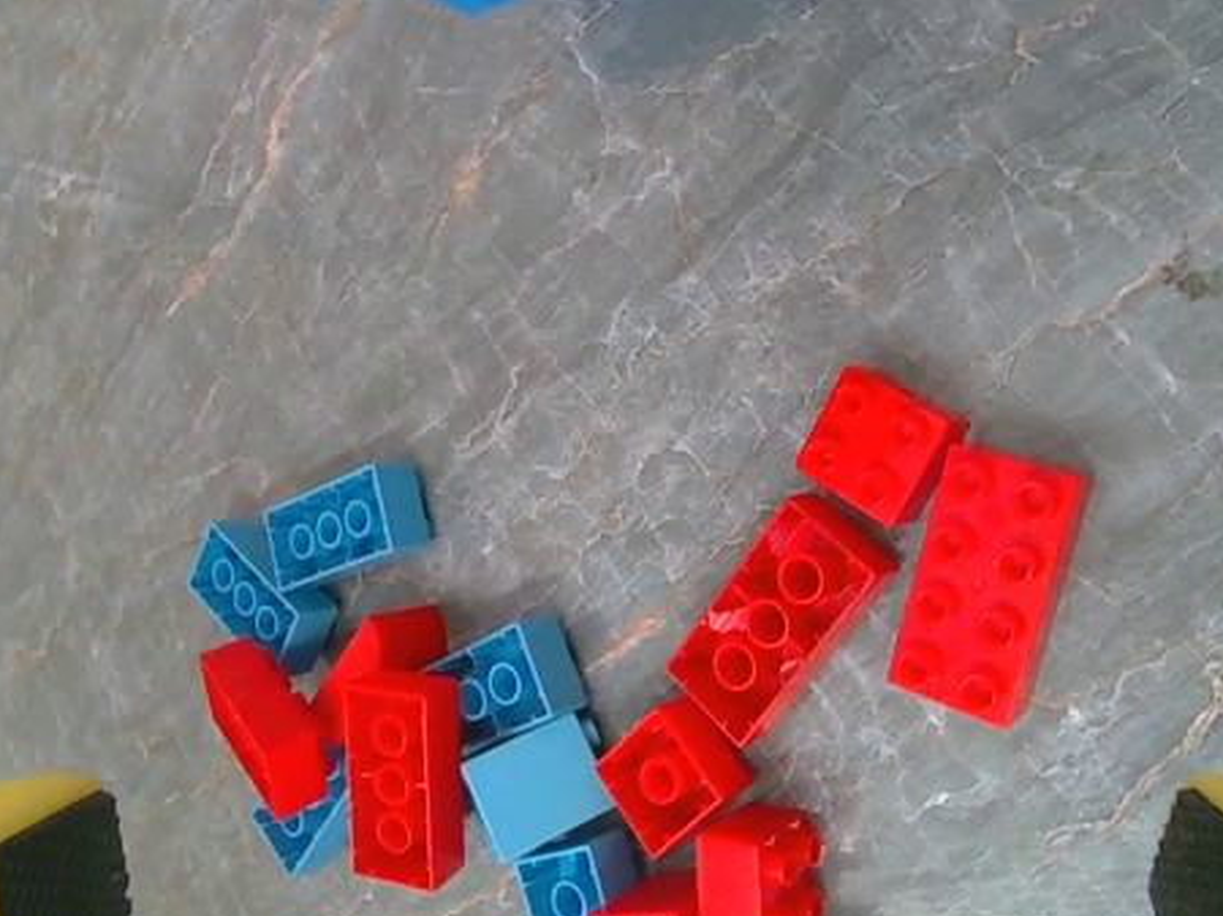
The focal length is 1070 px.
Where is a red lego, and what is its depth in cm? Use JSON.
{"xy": [813, 574], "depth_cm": 28.9}
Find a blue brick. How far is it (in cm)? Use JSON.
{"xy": [360, 520], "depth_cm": 38.1}
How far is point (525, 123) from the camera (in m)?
0.36
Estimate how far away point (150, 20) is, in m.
0.49
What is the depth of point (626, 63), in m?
0.34
